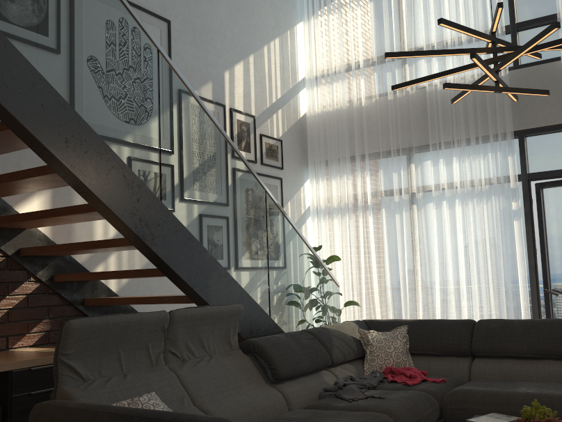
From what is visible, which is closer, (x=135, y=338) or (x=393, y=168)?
(x=135, y=338)

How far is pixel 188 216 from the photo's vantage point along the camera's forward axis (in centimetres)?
369

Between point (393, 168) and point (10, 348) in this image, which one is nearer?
point (10, 348)

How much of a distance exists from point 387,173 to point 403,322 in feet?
7.41

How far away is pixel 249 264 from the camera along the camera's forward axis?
4.16 metres

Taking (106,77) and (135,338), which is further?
(106,77)

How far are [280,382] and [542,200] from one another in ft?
12.4

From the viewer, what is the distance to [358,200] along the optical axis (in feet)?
22.1

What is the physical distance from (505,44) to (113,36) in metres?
2.04

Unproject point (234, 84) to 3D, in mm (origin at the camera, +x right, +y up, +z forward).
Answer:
(-467, 1261, 6183)

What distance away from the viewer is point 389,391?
12.3 ft

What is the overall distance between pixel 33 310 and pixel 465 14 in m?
4.92

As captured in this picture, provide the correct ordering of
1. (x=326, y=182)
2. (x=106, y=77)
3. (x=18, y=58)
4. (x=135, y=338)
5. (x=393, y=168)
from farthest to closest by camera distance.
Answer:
1. (x=326, y=182)
2. (x=393, y=168)
3. (x=106, y=77)
4. (x=135, y=338)
5. (x=18, y=58)

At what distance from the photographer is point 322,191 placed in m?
6.98

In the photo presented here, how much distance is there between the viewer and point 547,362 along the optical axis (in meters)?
4.07

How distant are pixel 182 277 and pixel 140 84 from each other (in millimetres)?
1108

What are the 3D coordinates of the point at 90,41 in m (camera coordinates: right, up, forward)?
(-0.98, 0.87, 3.19)

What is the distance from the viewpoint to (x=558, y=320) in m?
4.20

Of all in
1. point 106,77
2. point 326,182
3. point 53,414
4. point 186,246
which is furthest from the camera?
point 326,182

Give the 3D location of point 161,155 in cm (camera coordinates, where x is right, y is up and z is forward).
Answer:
(-68, 32, 355)

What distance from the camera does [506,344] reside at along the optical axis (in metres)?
4.22

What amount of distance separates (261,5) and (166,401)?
16.2 ft

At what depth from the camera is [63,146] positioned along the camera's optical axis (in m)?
2.94
